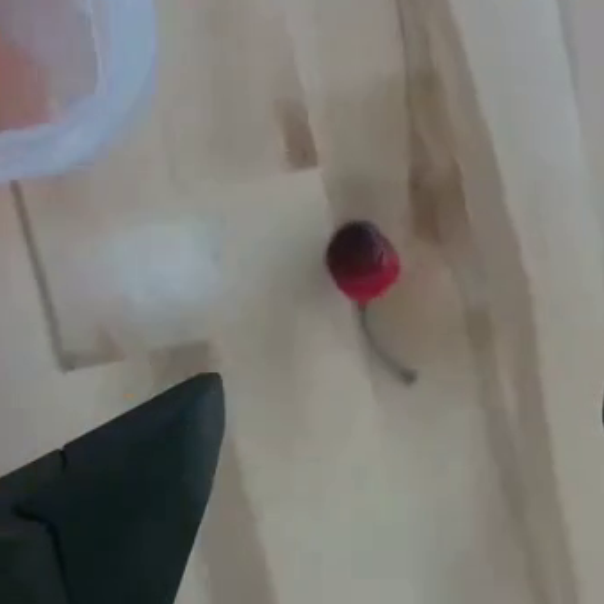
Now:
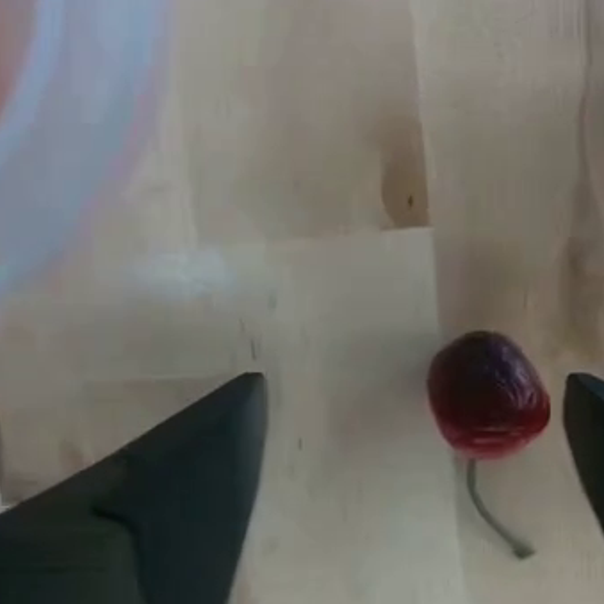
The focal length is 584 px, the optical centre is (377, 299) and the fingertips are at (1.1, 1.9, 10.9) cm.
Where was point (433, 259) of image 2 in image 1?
[322, 186]
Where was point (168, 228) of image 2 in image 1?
[152, 180]
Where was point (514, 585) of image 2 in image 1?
[405, 401]
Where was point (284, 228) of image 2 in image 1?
[223, 175]
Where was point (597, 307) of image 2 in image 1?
[434, 209]
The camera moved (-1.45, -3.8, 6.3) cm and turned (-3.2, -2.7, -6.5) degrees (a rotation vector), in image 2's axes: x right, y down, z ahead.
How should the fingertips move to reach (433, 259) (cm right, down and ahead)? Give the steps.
In image 1: (322, 186)
Lens distortion: small
Corrected for the turn = (322, 186) rotated by (3.2, 2.7, 6.5) degrees = (364, 148)
Disparity in y = 148 − 259 = -111 px
Pixels from centre = 148 − 299 = -151 px
Depth = (focal length × move down − pixels from centre × move ahead) ÷ disparity = (584 × (-3.8) − (-151) × 6.3) ÷ (-111) = (-2219.2 − (-951.3)) ÷ (-111) = -1267.9 ÷ (-111) = 11.4 cm
Right of the camera = (x − centre x) × depth ÷ focal length = (433 − 377) × 11.4 ÷ 584 = 1.1 cm
Down from the camera = (y − centre y) × depth ÷ focal length = (259 − 299) × 11.4 ÷ 584 = -0.8 cm
From the fingertips = (right, down, depth) − fingertips = (1.1, -0.8, 11.4) − (1.1, 1.9, 10.9) = (0.0, -2.7, 0.5) cm
Is that point where the fingertips would close? no
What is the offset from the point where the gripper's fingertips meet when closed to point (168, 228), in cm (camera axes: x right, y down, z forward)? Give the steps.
In image 1: (152, 180)
Lens distortion: small
Corrected for the turn = (152, 180) rotated by (3.2, 2.7, 6.5) degrees = (197, 125)
Disparity in y = 125 − 228 = -103 px
Pixels from centre = 125 − 299 = -174 px
Depth = (focal length × move down − pixels from centre × move ahead) ÷ disparity = (584 × (-3.8) − (-174) × 6.3) ÷ (-103) = (-2219.2 − (-1096.2)) ÷ (-103) = -1123 ÷ (-103) = 10.9 cm
Right of the camera = (x − centre x) × depth ÷ focal length = (168 − 377) × 10.9 ÷ 584 = -3.9 cm
Down from the camera = (y − centre y) × depth ÷ focal length = (228 − 299) × 10.9 ÷ 584 = -1.3 cm
From the fingertips = (right, down, depth) − fingertips = (-3.9, -1.3, 10.9) − (1.1, 1.9, 10.9) = (-5.0, -3.2, 0.0) cm
Is that point where the fingertips would close? no
